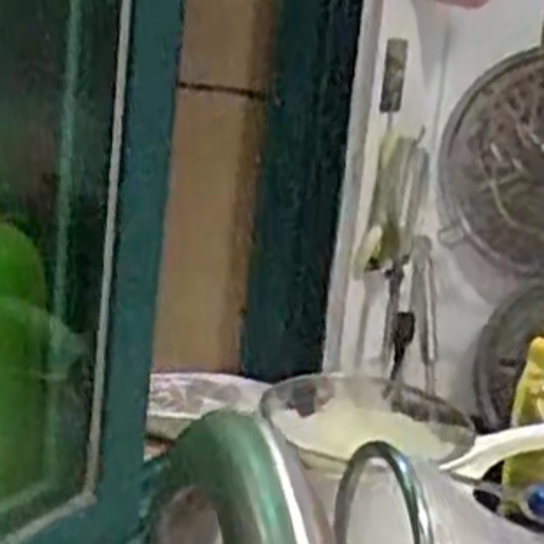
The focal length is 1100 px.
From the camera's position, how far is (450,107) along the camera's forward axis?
108.5cm

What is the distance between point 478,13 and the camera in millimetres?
1054

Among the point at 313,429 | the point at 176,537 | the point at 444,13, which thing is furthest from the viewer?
the point at 444,13

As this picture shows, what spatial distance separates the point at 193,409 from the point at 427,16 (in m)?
0.403

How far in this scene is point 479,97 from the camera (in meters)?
1.094

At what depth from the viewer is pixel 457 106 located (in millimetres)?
1093

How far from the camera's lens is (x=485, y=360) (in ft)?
3.682

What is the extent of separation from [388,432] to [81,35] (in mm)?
488

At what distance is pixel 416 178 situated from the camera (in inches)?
40.53

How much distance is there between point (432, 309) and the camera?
1.132 meters

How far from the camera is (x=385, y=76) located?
974 mm

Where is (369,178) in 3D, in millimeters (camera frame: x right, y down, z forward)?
(82, -79, 954)

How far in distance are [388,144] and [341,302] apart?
149 millimetres

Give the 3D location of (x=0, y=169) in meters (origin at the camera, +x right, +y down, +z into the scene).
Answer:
(-0.171, -0.065, 0.690)

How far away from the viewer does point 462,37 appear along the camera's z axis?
1.058 meters

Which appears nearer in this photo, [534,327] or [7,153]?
[7,153]

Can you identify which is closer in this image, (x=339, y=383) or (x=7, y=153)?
(x=7, y=153)

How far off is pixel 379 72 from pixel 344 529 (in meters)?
0.478

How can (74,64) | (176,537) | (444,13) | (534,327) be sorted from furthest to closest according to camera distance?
(534,327) > (444,13) > (74,64) > (176,537)

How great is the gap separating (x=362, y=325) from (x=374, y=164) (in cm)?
16.3

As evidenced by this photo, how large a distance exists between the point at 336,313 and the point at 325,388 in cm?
7.4

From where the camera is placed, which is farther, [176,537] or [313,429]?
[313,429]

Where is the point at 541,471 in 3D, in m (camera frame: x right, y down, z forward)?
(0.244, 0.182, 1.018)
